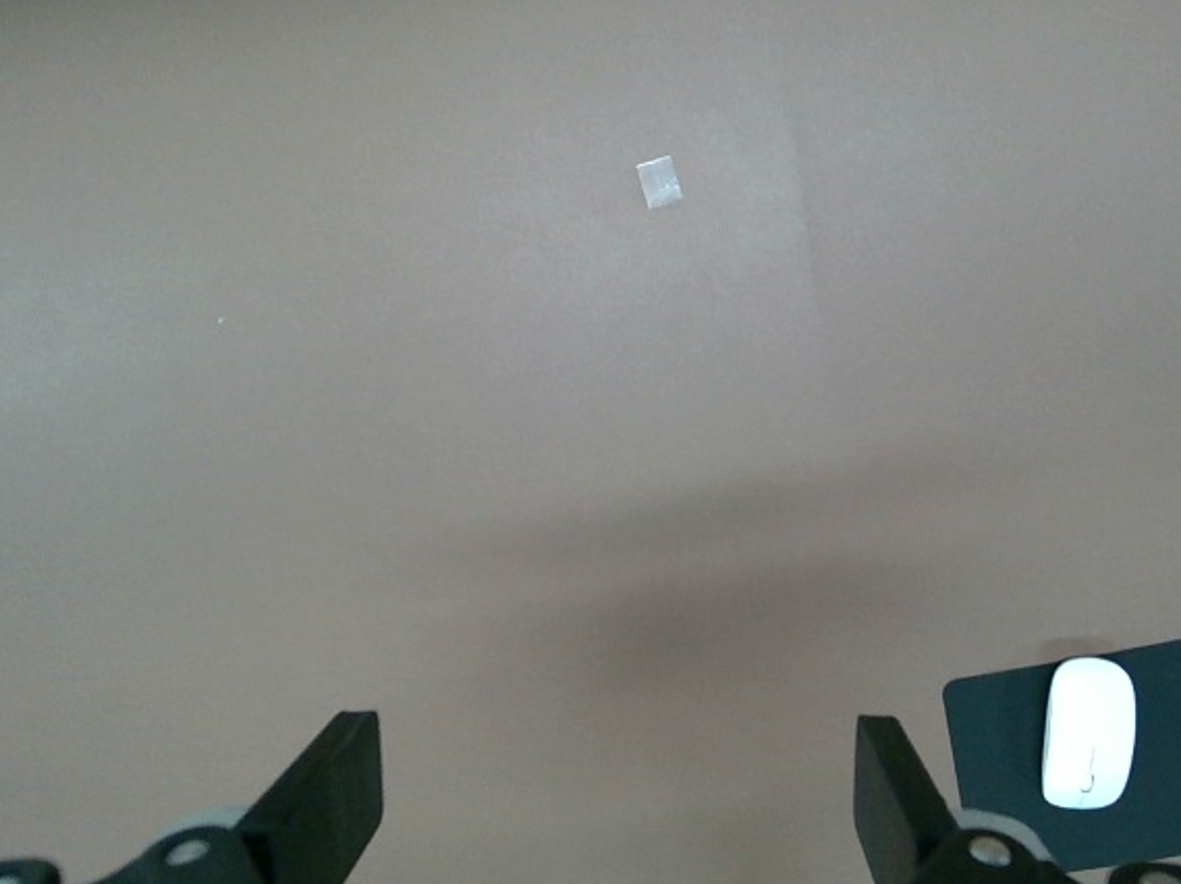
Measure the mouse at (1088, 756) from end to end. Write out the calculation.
Physical size: about 11.0 cm
Endpoints: (1088, 658), (1088, 810)
Size in the image = 810 - 658 = 152 px
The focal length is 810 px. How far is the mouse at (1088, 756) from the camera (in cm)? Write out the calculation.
Distance = focal length * physical size / size in the image = 810 * 11.0 / 152 = 58.6 cm
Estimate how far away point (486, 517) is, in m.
0.573
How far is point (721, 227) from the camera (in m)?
0.537
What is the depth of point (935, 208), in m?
0.528
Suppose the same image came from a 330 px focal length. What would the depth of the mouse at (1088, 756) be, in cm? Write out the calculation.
Distance = focal length * physical size / size in the image = 330 * 11.0 / 152 = 23.9 cm
